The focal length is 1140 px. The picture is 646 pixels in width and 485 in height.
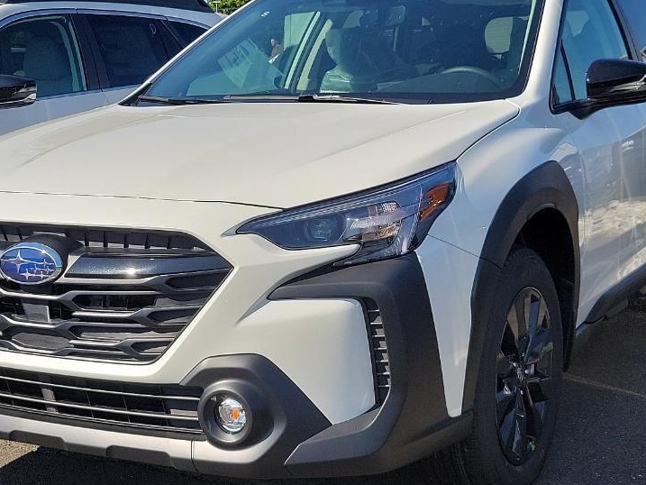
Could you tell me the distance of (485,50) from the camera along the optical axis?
4.26 meters

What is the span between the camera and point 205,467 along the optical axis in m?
3.03

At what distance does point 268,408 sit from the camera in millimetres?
2985

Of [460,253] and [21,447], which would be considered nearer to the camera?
[460,253]

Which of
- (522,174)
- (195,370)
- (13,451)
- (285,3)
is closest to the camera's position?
(195,370)

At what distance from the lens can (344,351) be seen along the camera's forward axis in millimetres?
2991

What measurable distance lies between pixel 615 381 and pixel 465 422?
2.13m

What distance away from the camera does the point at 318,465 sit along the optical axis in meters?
3.03

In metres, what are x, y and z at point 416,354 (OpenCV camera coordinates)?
(0.25, 0.30, 3.06)

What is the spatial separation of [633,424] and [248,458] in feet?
7.15

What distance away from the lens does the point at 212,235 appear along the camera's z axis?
119 inches

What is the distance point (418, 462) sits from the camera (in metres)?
3.84

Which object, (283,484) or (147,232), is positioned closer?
(147,232)

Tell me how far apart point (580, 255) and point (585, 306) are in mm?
295

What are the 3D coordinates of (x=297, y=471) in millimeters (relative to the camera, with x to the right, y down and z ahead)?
(-67, 606, 3035)

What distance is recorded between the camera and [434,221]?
3.17 meters

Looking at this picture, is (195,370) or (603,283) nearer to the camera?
(195,370)

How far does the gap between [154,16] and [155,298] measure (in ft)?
13.8

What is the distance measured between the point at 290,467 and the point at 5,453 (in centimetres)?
168

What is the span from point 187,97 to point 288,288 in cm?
178

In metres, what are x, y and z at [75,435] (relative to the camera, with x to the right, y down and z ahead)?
(-0.68, 0.53, 3.15)

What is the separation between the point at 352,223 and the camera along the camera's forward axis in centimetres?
307

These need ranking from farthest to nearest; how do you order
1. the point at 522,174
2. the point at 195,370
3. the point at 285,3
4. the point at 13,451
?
the point at 285,3 → the point at 13,451 → the point at 522,174 → the point at 195,370
